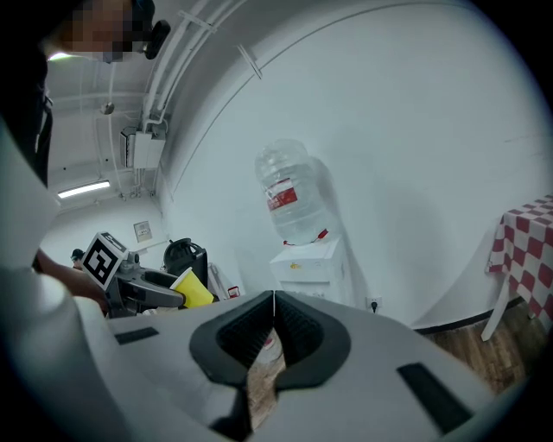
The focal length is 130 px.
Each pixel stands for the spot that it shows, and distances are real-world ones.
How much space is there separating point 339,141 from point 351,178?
19.0cm

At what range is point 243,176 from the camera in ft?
2.983

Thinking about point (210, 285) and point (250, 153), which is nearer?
point (250, 153)

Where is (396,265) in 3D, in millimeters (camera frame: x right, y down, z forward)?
(590, 209, 502)

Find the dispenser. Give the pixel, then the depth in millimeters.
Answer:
(308, 262), 463 millimeters

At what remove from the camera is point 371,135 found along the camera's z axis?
1.454ft

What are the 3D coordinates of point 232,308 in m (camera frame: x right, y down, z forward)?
(-0.029, 0.055, 0.074)

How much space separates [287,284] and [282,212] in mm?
326

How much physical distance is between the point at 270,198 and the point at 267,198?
27 millimetres

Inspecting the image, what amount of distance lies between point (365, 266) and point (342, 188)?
42.3 cm

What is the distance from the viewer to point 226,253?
127.5 centimetres

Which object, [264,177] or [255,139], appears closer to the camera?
[264,177]

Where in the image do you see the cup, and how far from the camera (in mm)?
(193, 288), 206 mm

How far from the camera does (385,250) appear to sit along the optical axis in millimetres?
524

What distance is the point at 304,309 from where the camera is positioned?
73 mm

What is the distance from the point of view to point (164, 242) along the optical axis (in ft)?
8.760

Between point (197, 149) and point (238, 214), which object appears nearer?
point (238, 214)

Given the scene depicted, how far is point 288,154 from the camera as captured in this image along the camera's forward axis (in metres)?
0.505

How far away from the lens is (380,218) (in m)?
0.513
